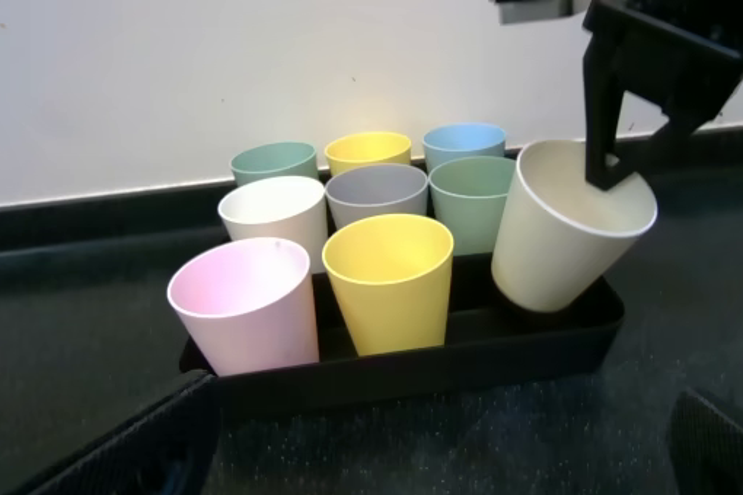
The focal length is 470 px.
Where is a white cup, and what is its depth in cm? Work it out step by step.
Pixel: (295, 219)
Edges: (225, 224), (325, 224)
Size in the image = 325 − 225 = 100 px
Actual size ≈ 7.0 cm
Distance = focal length × actual size / size in the image = 470 × 7.0 / 100 = 32.9 cm
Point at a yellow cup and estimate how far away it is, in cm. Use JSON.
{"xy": [389, 252], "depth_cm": 30.9}
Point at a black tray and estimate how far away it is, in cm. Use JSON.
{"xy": [512, 344], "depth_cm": 26.8}
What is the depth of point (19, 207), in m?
0.484
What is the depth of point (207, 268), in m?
0.283
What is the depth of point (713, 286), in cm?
36.4
